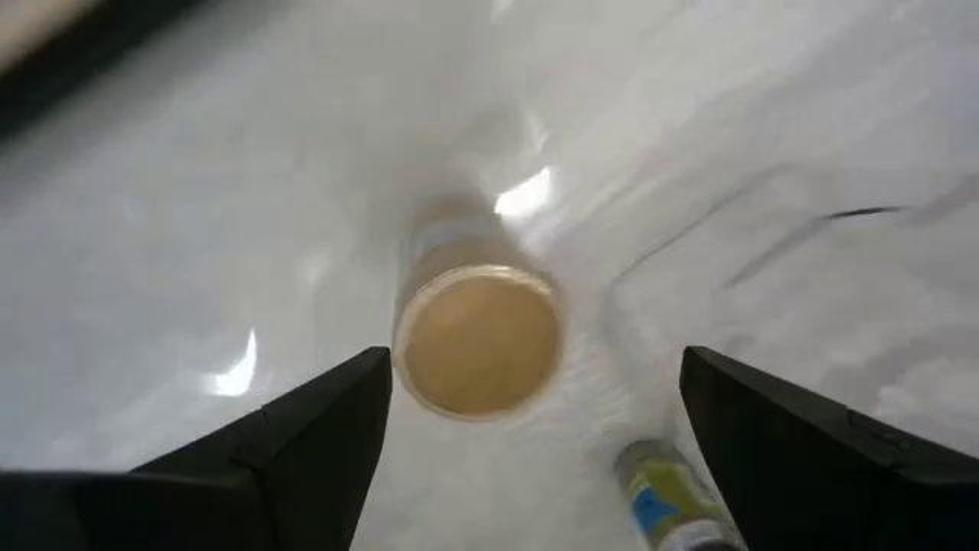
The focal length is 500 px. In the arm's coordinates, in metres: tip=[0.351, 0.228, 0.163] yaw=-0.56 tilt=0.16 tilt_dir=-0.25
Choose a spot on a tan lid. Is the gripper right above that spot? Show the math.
Tan lid: pixel (478, 340)
Where the gripper would land: (502, 294)
Offset right in the picture: about -0.007 m
Offset up in the picture: about -0.016 m
Picture right, in the arm's axes = (cos(yaw), sin(yaw)) = (cos(-0.56), sin(-0.56)) = (0.847, -0.531)
Picture up, in the arm's axes = (-sin(yaw), cos(yaw)) = (0.531, 0.847)
Move = offset right * picture right + offset up * picture up = -0.007 * (0.847, -0.531) + (-0.016) * (0.531, 0.847) = (-0.014, -0.010) m
Goal = tip + move = (0.351, 0.228) + (-0.014, -0.010) = (0.337, 0.218) m
Distance to move = sqrt((-0.014)^2 + (-0.010)^2) = 0.017 m
Lined up (within 0.02 m)? 0.017 < 0.02, so yes
